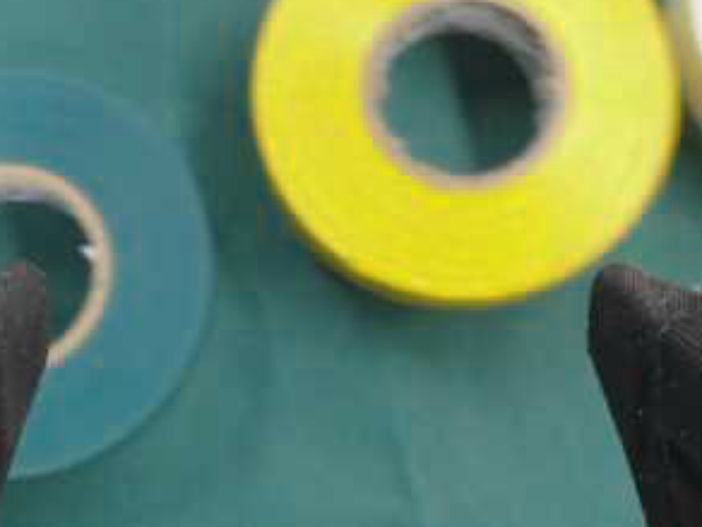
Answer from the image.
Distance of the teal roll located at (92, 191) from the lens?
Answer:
about 26.3 cm
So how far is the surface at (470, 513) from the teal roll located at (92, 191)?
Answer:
about 8.8 cm
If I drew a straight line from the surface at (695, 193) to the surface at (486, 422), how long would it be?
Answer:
about 5.8 cm
